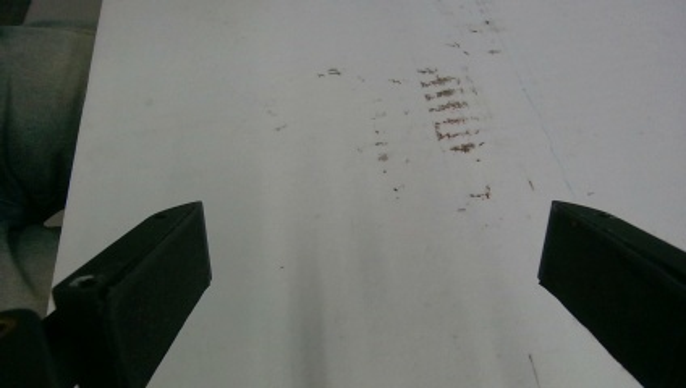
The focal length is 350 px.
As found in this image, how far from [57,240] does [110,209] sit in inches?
6.77

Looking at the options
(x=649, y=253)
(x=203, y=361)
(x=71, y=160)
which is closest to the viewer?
(x=649, y=253)

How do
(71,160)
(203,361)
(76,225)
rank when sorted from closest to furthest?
(203,361) → (76,225) → (71,160)

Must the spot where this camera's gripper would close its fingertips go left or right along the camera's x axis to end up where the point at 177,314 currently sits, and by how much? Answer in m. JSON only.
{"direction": "left", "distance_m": 0.046}

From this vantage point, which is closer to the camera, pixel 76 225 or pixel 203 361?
pixel 203 361

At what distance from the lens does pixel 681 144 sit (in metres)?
0.246

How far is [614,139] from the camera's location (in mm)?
243

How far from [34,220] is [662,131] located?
1.899 feet

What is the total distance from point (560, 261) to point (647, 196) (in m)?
0.200

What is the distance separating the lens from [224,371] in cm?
16.9

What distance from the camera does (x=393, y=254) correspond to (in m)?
0.198

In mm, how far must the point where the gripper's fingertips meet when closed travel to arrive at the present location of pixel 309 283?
91

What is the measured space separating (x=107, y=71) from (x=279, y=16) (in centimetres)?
12.6

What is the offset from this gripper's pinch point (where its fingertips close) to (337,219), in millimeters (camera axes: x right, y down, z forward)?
(-12, 8, 92)

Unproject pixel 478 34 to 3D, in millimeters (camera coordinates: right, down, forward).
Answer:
(106, -125, 274)

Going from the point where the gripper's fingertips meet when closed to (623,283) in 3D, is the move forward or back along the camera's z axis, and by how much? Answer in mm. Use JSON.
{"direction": "back", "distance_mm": 42}

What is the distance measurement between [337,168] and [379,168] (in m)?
0.026

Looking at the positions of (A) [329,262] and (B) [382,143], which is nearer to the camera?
(A) [329,262]

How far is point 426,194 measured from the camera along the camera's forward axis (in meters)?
0.215

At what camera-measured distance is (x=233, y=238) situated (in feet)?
0.642

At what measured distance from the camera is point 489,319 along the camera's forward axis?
18.7 cm

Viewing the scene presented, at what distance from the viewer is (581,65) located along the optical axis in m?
0.270

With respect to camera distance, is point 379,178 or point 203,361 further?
point 379,178

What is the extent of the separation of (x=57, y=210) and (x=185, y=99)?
30.3 cm

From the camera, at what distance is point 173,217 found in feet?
0.274

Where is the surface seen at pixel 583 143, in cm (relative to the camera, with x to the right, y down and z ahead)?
(16.6, -3.5, 24.0)

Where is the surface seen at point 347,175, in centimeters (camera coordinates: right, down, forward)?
(0.3, -1.1, 21.6)
